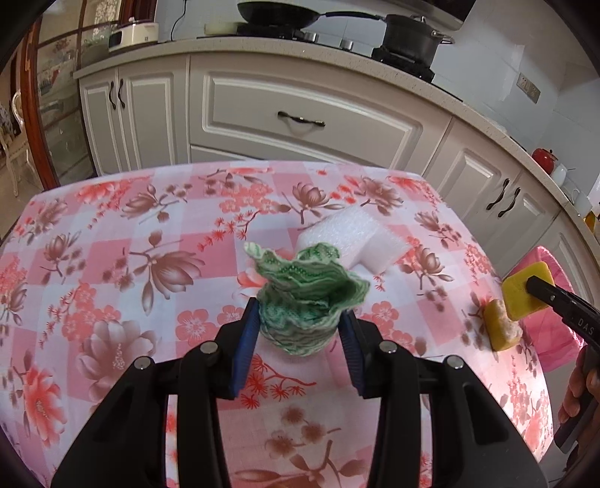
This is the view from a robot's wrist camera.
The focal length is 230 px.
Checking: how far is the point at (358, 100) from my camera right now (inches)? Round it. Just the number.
19
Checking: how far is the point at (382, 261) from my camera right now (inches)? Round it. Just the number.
8
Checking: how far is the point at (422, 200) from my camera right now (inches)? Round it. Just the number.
14
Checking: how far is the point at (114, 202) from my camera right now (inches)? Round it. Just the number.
9
